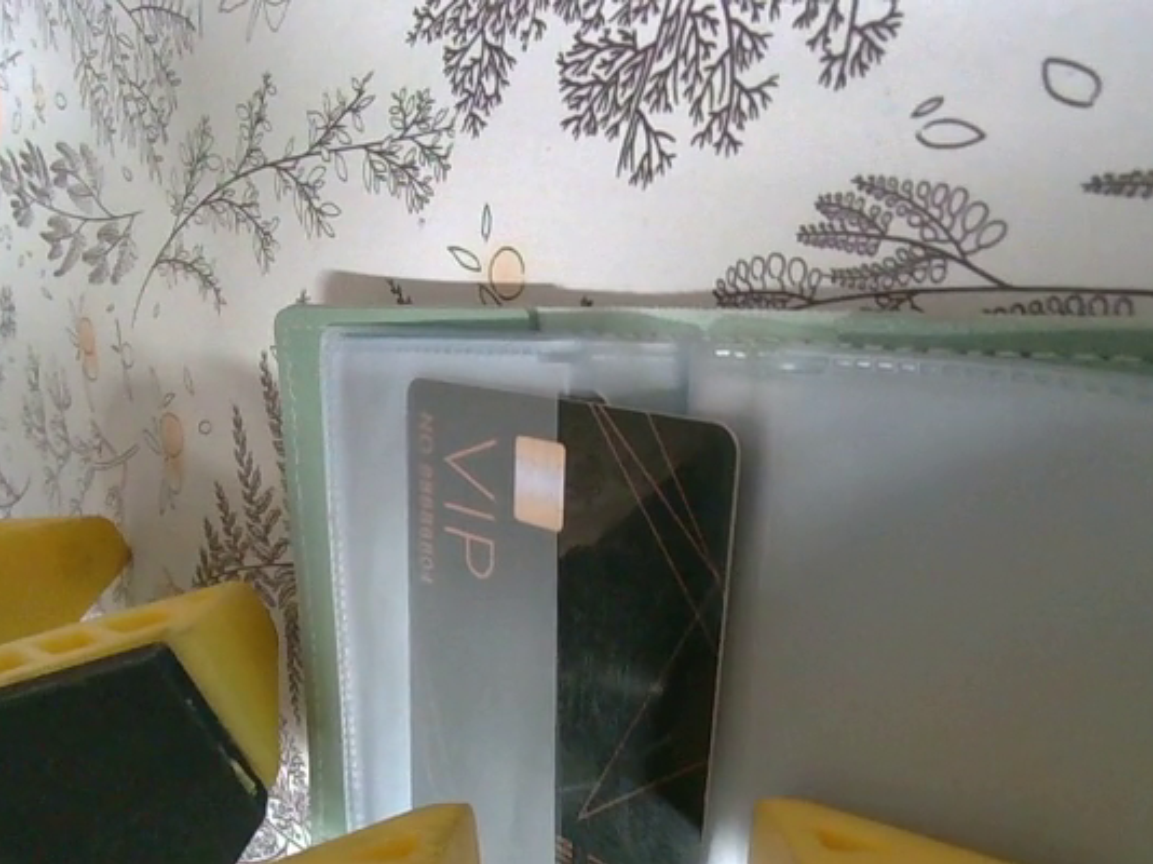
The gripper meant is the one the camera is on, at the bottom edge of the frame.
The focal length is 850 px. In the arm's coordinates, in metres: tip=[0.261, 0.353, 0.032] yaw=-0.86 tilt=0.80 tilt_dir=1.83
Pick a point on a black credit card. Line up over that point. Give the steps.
Black credit card: at (642, 649)
Spot straight below the gripper: (693, 795)
Offset right in the image ≈ -0.007 m
Offset up in the image ≈ 0.018 m
Image right, in the arm's axes = (cos(yaw), sin(yaw)) = (cos(-0.86), sin(-0.86)) = (0.652, -0.758)
Image up, in the arm's axes = (-sin(yaw), cos(yaw)) = (0.758, 0.652)
Move = offset right × image right + offset up × image up = -0.007 × (0.652, -0.758) + 0.018 × (0.758, 0.652) = (0.009, 0.017) m
Goal = tip + move = (0.261, 0.353) + (0.009, 0.017) = (0.270, 0.370) m
Length of the move = √(0.009² + 0.017²) = 0.019 m
Lined up already (within 0.02 m)? 0.019 < 0.02, so yes
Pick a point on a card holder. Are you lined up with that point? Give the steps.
Card holder: at (987, 627)
Spot straight below the gripper: (693, 795)
Offset right in the image ≈ 0.033 m
Offset up in the image ≈ 0.027 m
Image right, in the arm's axes = (cos(yaw), sin(yaw)) = (cos(-0.86), sin(-0.86)) = (0.652, -0.758)
Image up, in the arm's axes = (-sin(yaw), cos(yaw)) = (0.758, 0.652)
Move = offset right × image right + offset up × image up = 0.033 × (0.652, -0.758) + 0.027 × (0.758, 0.652) = (0.042, -0.007) m
Goal = tip + move = (0.261, 0.353) + (0.042, -0.007) = (0.303, 0.346) m
Length of the move = √(0.042² + (-0.007)²) = 0.043 m
Lined up (within 0.02 m)? 0.043 ≥ 0.02, so no
